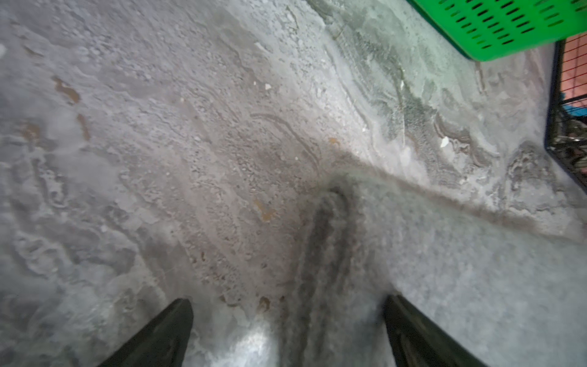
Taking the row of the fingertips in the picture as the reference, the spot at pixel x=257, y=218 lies above it.
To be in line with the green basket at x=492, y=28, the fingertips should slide 152 millimeters to the right.
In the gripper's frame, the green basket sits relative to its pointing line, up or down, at 118 millimeters up.
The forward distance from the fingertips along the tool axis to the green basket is 124 millimeters.
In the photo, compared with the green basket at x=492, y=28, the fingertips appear lower.
